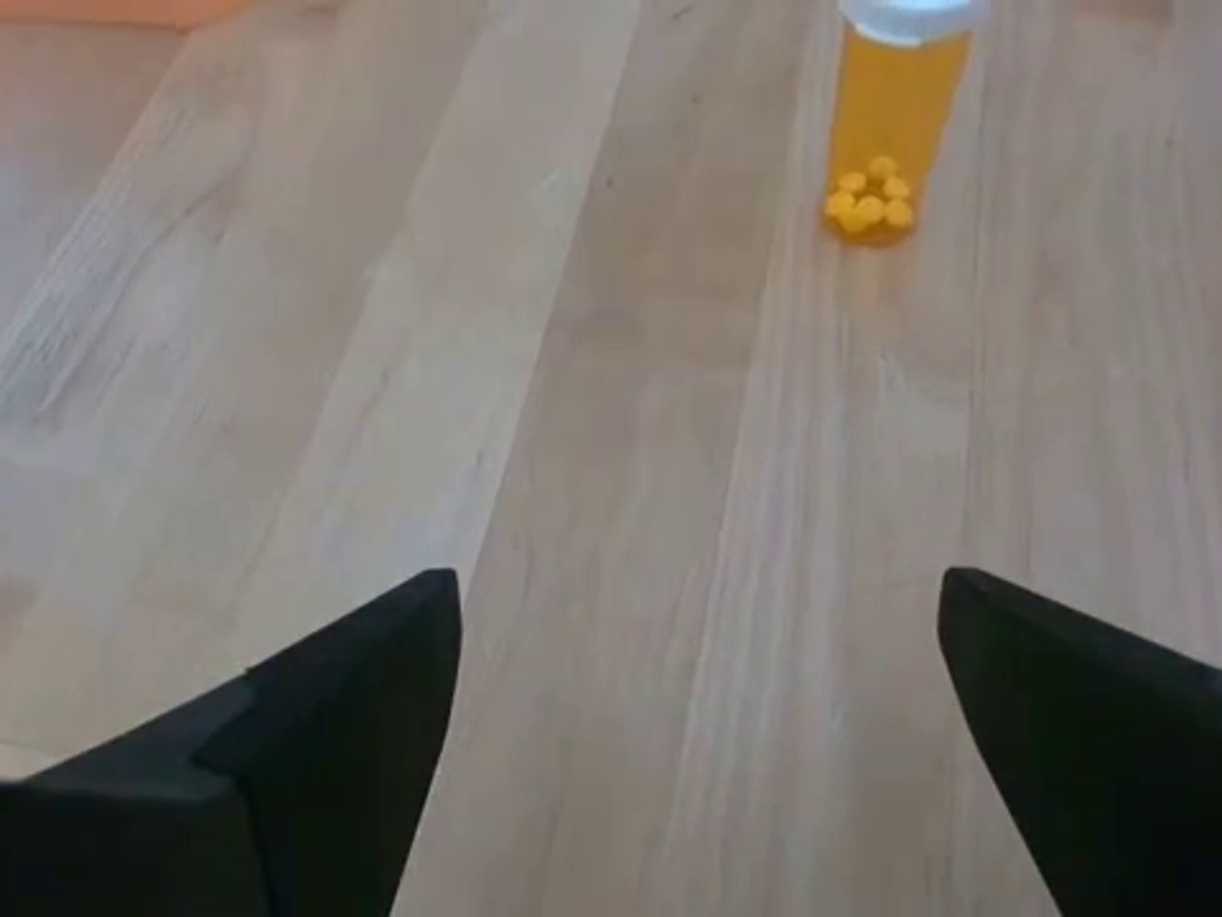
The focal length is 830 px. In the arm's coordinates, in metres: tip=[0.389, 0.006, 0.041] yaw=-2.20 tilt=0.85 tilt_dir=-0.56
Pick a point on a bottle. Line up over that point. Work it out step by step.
Bottle: at (905, 62)
Going straight down, the gripper lands at: (707, 694)
Error right in the image ≈ 0.040 m
Error up in the image ≈ 0.097 m
Image right, in the arm's axes = (cos(yaw), sin(yaw)) = (cos(-2.20), sin(-2.20)) = (-0.589, -0.808)
Image up, in the arm's axes = (-sin(yaw), cos(yaw)) = (0.808, -0.589)
Move = error right × image right + error up × image up = 0.040 × (-0.589, -0.808) + 0.097 × (0.808, -0.589) = (0.055, -0.089) m
Target = tip + move = (0.389, 0.006) + (0.055, -0.089) = (0.444, -0.083) m
Distance to move = √(0.055² + (-0.089)²) = 0.105 m
Lined up to begin with (within 0.02 m)? 0.105 ≥ 0.02, so no
